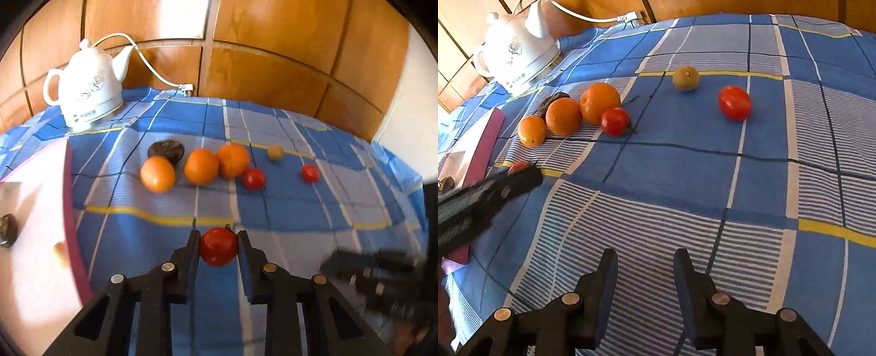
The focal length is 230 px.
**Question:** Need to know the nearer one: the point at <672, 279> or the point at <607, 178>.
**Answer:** the point at <672, 279>

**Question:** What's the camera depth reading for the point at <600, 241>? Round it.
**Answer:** 6in

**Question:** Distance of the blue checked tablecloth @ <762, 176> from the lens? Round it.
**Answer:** 6in

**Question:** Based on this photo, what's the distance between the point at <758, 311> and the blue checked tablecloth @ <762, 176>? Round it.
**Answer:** 4in

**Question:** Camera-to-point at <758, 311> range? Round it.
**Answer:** 3in

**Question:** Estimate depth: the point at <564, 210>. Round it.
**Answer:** 7in

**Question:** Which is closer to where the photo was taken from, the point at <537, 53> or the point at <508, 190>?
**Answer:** the point at <508, 190>

